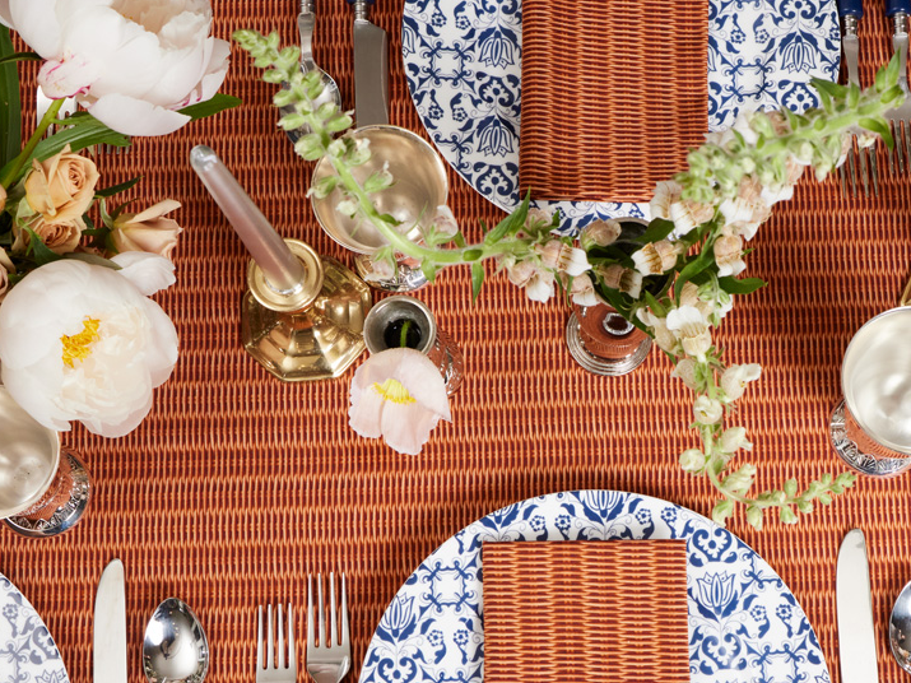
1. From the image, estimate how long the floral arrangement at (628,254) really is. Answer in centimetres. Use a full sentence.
The physical length of the floral arrangement at (628,254) comes to roughly 35.2 cm.
